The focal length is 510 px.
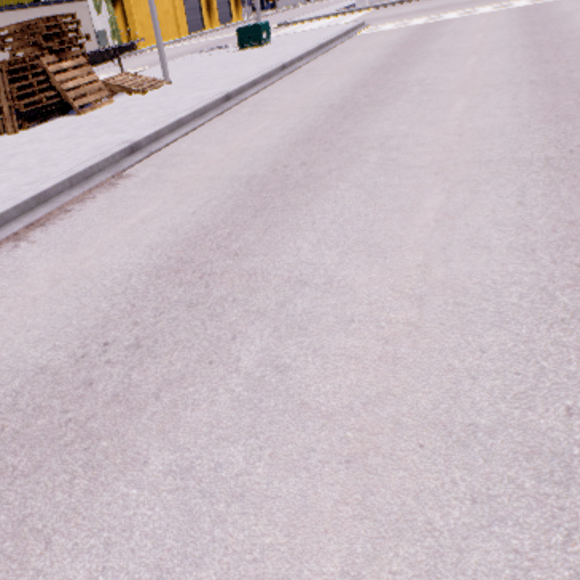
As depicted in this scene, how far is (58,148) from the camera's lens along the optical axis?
1123cm

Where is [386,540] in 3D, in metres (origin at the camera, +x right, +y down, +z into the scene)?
(0.44, 1.17, 2.35)

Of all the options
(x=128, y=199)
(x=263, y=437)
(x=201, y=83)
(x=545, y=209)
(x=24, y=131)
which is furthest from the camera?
(x=201, y=83)

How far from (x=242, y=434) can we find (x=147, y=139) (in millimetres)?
9304

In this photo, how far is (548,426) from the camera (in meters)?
2.96

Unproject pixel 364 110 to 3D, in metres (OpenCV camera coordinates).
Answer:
(1.35, -3.47, 11.09)

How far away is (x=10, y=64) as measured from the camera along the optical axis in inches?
591

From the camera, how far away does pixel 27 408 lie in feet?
11.2

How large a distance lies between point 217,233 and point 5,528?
13.7ft

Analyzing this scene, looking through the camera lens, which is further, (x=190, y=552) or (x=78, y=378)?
(x=78, y=378)

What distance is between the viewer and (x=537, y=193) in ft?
19.6

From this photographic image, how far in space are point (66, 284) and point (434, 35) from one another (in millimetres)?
19392

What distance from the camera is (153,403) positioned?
132 inches

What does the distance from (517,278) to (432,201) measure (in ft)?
6.38

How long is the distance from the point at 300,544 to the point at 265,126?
999 cm

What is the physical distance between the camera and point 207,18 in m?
74.1

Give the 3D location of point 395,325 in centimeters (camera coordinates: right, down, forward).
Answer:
(75, 29, 398)

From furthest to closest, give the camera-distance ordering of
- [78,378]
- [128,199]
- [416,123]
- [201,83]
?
[201,83] > [416,123] > [128,199] > [78,378]

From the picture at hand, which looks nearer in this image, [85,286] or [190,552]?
[190,552]

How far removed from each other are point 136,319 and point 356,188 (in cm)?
359

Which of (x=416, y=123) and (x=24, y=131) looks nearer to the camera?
(x=416, y=123)

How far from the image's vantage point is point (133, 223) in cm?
682

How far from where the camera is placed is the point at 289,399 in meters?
3.31
